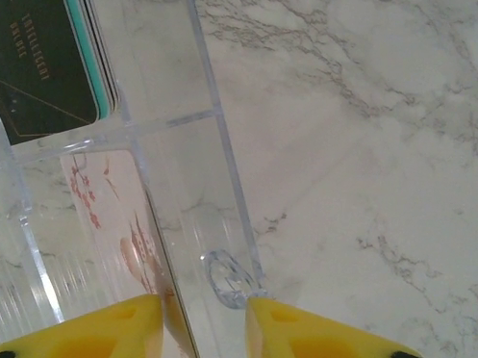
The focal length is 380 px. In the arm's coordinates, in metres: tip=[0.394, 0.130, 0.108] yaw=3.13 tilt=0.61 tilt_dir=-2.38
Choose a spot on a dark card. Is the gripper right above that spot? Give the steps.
Dark card: at (2, 31)
Spot straight below the gripper: (116, 241)
Offset right in the image ≈ -0.045 m
Offset up in the image ≈ 0.069 m
Image right, in the arm's axes = (cos(yaw), sin(yaw)) = (cos(3.13), sin(3.13)) = (-1.000, 0.012)
Image up, in the arm's axes = (-sin(yaw), cos(yaw)) = (-0.012, -1.000)
Move = offset right * image right + offset up * image up = -0.045 * (-1.000, 0.012) + 0.069 * (-0.012, -1.000) = (0.044, -0.070) m
Goal = tip + move = (0.394, 0.130) + (0.044, -0.070) = (0.438, 0.060) m
Length of the move = sqrt(0.044^2 + (-0.070)^2) = 0.083 m
Lined up (within 0.02 m)? 0.083 >= 0.02, so no
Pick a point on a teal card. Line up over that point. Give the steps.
Teal card: at (95, 61)
Spot straight below the gripper: (116, 241)
Offset right in the image ≈ -0.027 m
Offset up in the image ≈ 0.059 m
Image right, in the arm's axes = (cos(yaw), sin(yaw)) = (cos(3.13), sin(3.13)) = (-1.000, 0.012)
Image up, in the arm's axes = (-sin(yaw), cos(yaw)) = (-0.012, -1.000)
Move = offset right * image right + offset up * image up = -0.027 * (-1.000, 0.012) + 0.059 * (-0.012, -1.000) = (0.026, -0.059) m
Goal = tip + move = (0.394, 0.130) + (0.026, -0.059) = (0.420, 0.071) m
Length of the move = sqrt(0.026^2 + (-0.059)^2) = 0.064 m
Lined up to begin with (within 0.02 m)? 0.064 >= 0.02, so no
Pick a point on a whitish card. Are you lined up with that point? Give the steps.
Whitish card: at (102, 214)
Spot straight below the gripper: (116, 241)
Offset right in the image ≈ -0.006 m
Offset up in the image ≈ 0.014 m
Image right, in the arm's axes = (cos(yaw), sin(yaw)) = (cos(3.13), sin(3.13)) = (-1.000, 0.012)
Image up, in the arm's axes = (-sin(yaw), cos(yaw)) = (-0.012, -1.000)
Move = offset right * image right + offset up * image up = -0.006 * (-1.000, 0.012) + 0.014 * (-0.012, -1.000) = (0.006, -0.014) m
Goal = tip + move = (0.394, 0.130) + (0.006, -0.014) = (0.400, 0.116) m
Length of the move = sqrt(0.006^2 + (-0.014)^2) = 0.015 m
Lined up (within 0.02 m)? 0.015 < 0.02, so yes
